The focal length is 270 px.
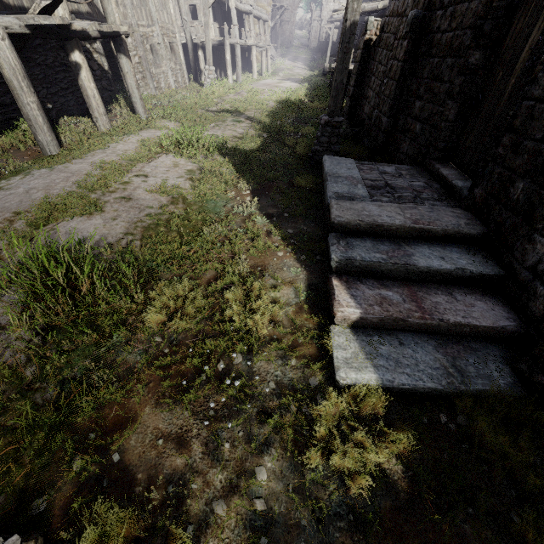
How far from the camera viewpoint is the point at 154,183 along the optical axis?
5816 mm

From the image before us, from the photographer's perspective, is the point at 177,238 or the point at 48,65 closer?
the point at 177,238

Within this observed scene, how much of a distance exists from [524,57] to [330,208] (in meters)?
3.66

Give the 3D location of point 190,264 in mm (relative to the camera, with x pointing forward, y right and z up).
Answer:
(4262, -1272, 113)

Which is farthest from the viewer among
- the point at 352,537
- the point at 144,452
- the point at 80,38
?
the point at 80,38

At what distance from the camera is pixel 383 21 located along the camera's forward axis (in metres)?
9.71

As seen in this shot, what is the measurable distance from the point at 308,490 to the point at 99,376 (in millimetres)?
2272

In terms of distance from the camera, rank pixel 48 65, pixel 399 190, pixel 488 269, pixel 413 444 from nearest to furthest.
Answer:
pixel 413 444, pixel 488 269, pixel 399 190, pixel 48 65

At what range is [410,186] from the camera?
543 cm

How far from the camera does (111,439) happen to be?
248cm

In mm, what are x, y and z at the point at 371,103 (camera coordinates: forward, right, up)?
(10375, 3810, 6436)

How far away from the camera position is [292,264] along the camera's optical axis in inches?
174

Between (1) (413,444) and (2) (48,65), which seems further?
(2) (48,65)

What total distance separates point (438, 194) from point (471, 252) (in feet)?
5.61

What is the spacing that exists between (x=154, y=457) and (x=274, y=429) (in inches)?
42.8

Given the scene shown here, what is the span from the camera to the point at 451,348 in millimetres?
3270

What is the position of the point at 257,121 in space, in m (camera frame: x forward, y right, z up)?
(10.31, -0.56, 5.69)

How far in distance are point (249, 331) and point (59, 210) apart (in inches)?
162

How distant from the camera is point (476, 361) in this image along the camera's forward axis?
3.15 metres

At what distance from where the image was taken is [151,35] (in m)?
14.3

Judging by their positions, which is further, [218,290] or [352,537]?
[218,290]

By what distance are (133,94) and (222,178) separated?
278 inches

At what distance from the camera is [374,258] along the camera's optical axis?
3.66 metres
